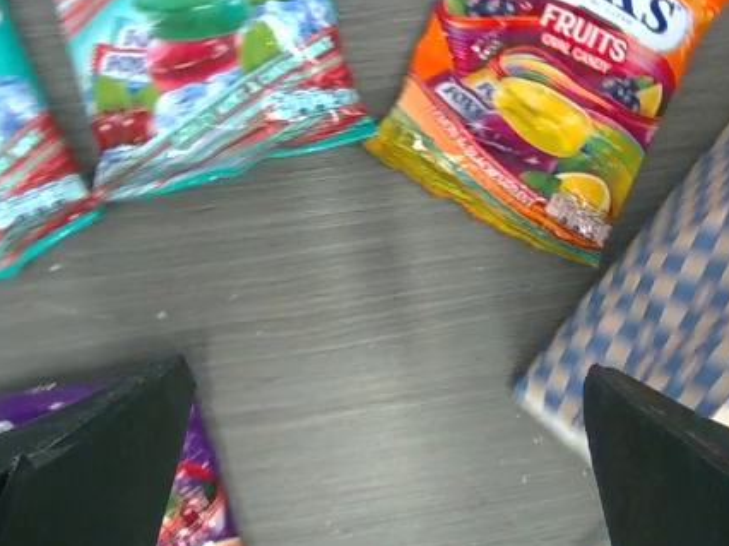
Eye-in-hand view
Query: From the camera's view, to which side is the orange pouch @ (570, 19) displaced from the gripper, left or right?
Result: Right
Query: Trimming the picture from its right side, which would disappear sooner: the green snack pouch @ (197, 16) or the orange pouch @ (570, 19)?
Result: The orange pouch
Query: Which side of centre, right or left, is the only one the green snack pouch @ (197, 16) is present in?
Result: Left
